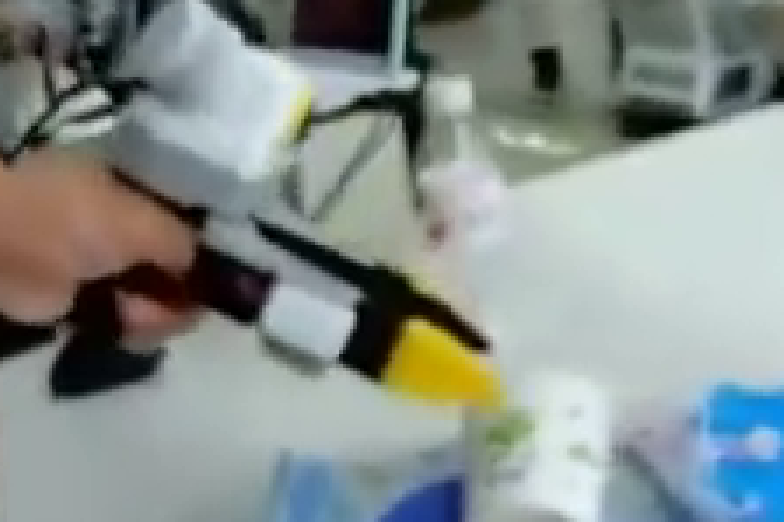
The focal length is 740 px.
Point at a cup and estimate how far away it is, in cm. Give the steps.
Location: (547, 457)
Endpoints: (467, 472), (610, 472)
Span in the image = 610 - 467 = 143 px
Actual span ≈ 6.0 cm
Depth = focal length · actual span / span in the image = 740 · 6.0 / 143 = 31.0 cm
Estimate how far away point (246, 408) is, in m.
0.466
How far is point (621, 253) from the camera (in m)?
0.641
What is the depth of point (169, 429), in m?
0.448
